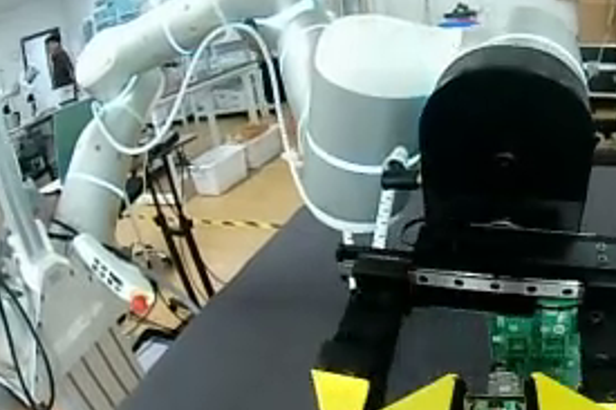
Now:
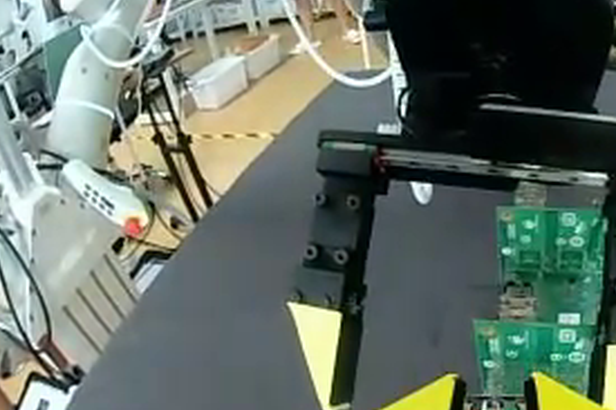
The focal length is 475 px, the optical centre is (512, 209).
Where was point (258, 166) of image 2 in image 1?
[263, 257]
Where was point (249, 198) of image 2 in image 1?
[255, 285]
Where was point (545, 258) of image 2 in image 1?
[531, 345]
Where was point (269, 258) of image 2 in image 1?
[275, 342]
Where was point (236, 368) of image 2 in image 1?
out of view
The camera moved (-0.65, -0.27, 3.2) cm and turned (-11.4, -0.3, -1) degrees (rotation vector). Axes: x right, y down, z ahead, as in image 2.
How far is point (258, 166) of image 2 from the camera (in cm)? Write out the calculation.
Match in image 1: (263, 257)
Lens distortion: too large to triangulate
Depth ≈ 57.8 cm
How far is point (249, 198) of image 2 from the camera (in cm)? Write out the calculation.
Match in image 1: (255, 285)
Lens distortion: too large to triangulate
Depth ≈ 52.2 cm
